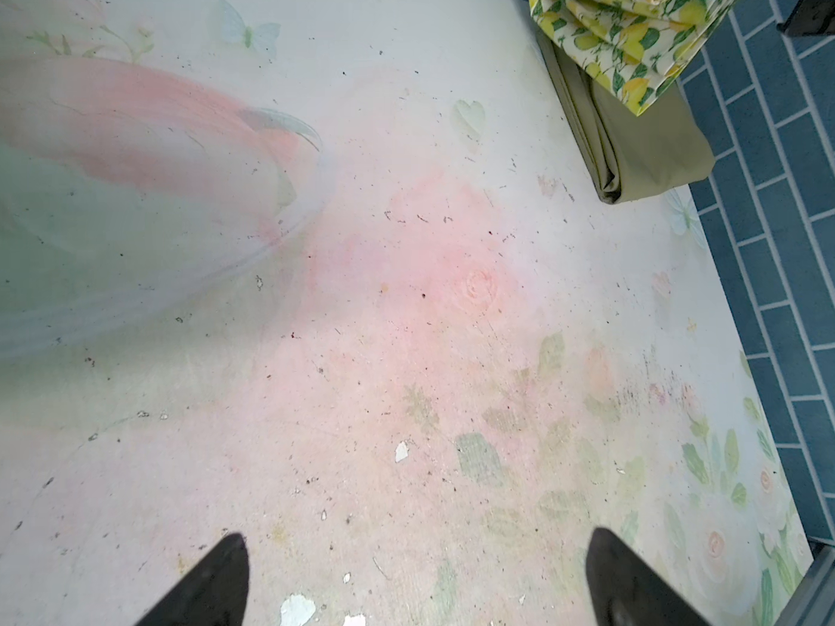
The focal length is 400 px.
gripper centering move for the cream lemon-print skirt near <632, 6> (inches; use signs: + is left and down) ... (-7.5, -5.7)
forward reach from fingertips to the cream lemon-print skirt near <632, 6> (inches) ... 14.4
